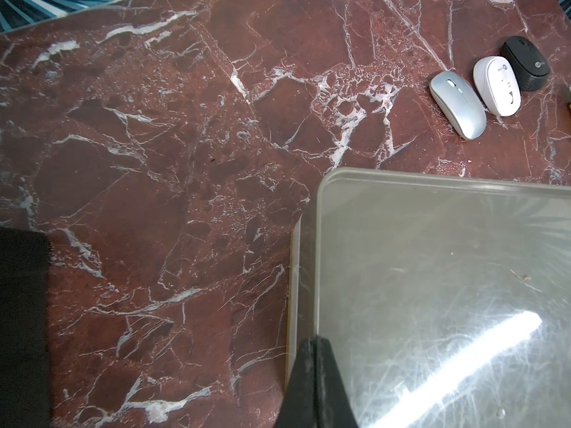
Looking at the gripper camera image, is the silver mouse @ (x=455, y=97) wider than 8 centimeters? Write 1 for yes and 0 for no.
0
Toward the white mouse @ (x=494, y=75), how far does the silver mouse @ (x=455, y=97) need to go in each camera direction: left/right, up/down, forward/back? Use centimetres. Count right and down and forward as positive.
+6.9, -3.9, +1.4
